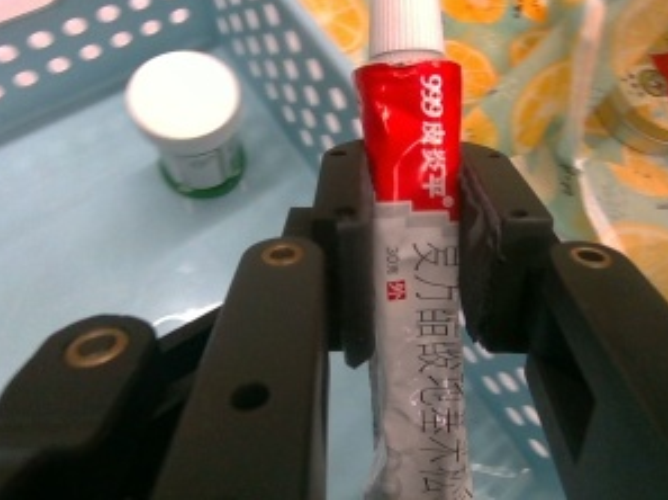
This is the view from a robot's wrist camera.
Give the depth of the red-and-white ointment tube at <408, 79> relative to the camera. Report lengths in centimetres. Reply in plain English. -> The camera sees the red-and-white ointment tube at <408, 79> at a depth of 9.2 centimetres.
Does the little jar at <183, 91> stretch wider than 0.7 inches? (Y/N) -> Y.
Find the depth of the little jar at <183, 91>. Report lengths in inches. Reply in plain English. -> The little jar at <183, 91> appears at a camera distance of 7.3 inches.
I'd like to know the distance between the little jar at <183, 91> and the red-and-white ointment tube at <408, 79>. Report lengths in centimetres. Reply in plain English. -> The straight-line distance between the little jar at <183, 91> and the red-and-white ointment tube at <408, 79> is 12.4 centimetres.
